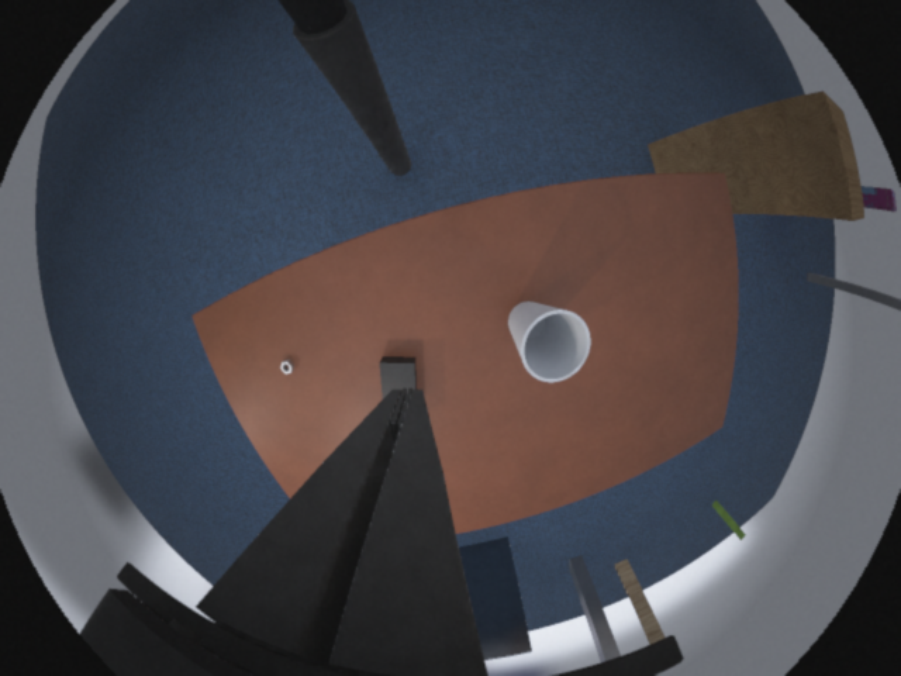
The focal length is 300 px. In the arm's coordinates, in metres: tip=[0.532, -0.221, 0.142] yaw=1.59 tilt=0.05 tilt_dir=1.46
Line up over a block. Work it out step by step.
Block: at (397, 373)
Where the gripper would land: (429, 298)
Gap right in the image ≈ -0.041 m
Gap up in the image ≈ -0.083 m
Image right, in the arm's axes = (cos(yaw), sin(yaw)) = (cos(1.59), sin(1.59)) = (-0.019, 1.000)
Image up, in the arm's axes = (-sin(yaw), cos(yaw)) = (-1.000, -0.019)
Move = gap right · image right + gap up · image up = -0.041 · (-0.019, 1.000) + (-0.083) · (-1.000, -0.019) = (0.084, -0.039) m
New position = tip + move = (0.532, -0.221) + (0.084, -0.039) = (0.616, -0.260) m
Distance to move = √(0.084² + (-0.039)²) = 0.093 m
Lined up already (within 0.02 m)? 0.093 ≥ 0.02, so no
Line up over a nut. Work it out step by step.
Nut: at (290, 365)
Where the gripper would land: (429, 298)
Gap right in the image ≈ -0.187 m
Gap up in the image ≈ -0.076 m
Image right, in the arm's axes = (cos(yaw), sin(yaw)) = (cos(1.59), sin(1.59)) = (-0.019, 1.000)
Image up, in the arm's axes = (-sin(yaw), cos(yaw)) = (-1.000, -0.019)
Move = gap right · image right + gap up · image up = -0.187 · (-0.019, 1.000) + (-0.076) · (-1.000, -0.019) = (0.080, -0.186) m
New position = tip + move = (0.532, -0.221) + (0.080, -0.186) = (0.612, -0.407) m
Distance to move = √(0.080² + (-0.186)²) = 0.202 m
Lined up already (within 0.02 m)? 0.202 ≥ 0.02, so no
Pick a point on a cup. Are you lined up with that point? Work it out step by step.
Cup: at (549, 340)
Where the gripper would land: (429, 298)
Gap right in the image ≈ 0.134 m
Gap up in the image ≈ -0.045 m
Image right, in the arm's axes = (cos(yaw), sin(yaw)) = (cos(1.59), sin(1.59)) = (-0.019, 1.000)
Image up, in the arm's axes = (-sin(yaw), cos(yaw)) = (-1.000, -0.019)
Move = gap right · image right + gap up · image up = 0.134 · (-0.019, 1.000) + (-0.045) · (-1.000, -0.019) = (0.042, 0.135) m
New position = tip + move = (0.532, -0.221) + (0.042, 0.135) = (0.574, -0.086) m
Distance to move = √(0.042² + 0.135²) = 0.141 m
Lined up (within 0.02 m)? 0.141 ≥ 0.02, so no
